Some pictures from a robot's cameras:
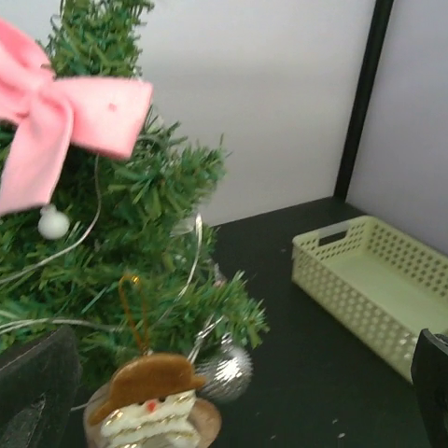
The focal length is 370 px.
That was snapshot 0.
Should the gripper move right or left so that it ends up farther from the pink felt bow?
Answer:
right
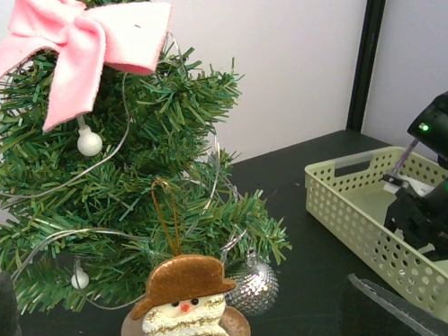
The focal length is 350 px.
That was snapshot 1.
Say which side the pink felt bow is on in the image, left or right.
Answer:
left
